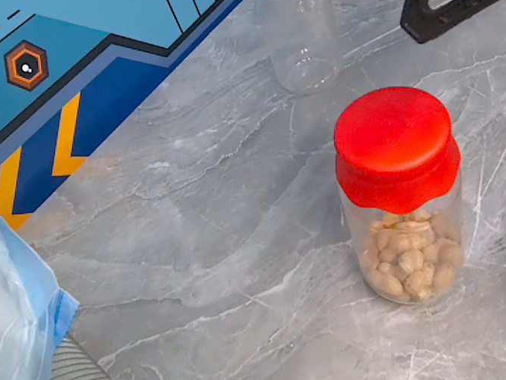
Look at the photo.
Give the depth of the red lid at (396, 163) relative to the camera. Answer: 26.4 cm.
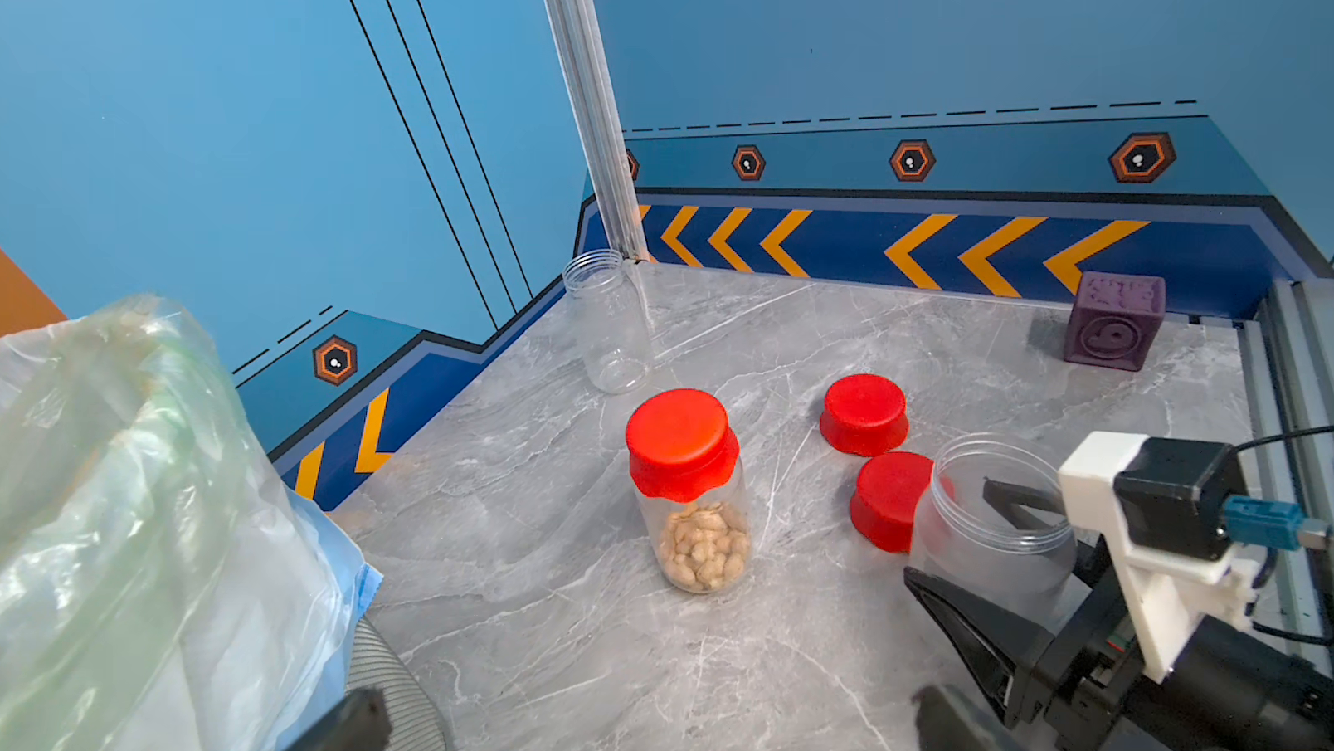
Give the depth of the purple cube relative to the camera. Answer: 45.4 cm.
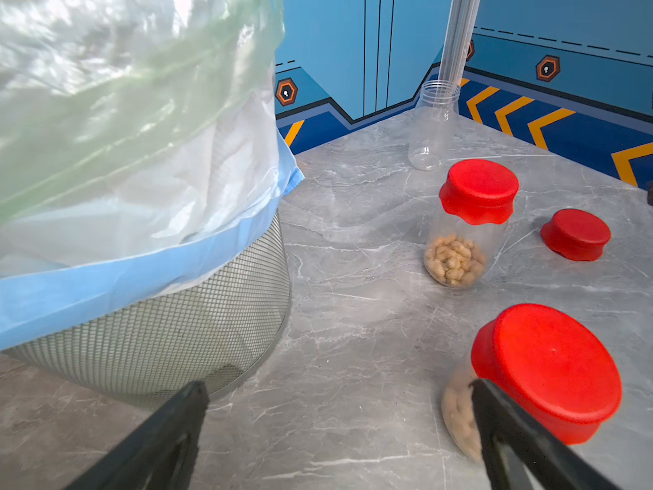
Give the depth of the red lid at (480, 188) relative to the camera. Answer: 26.2 cm.
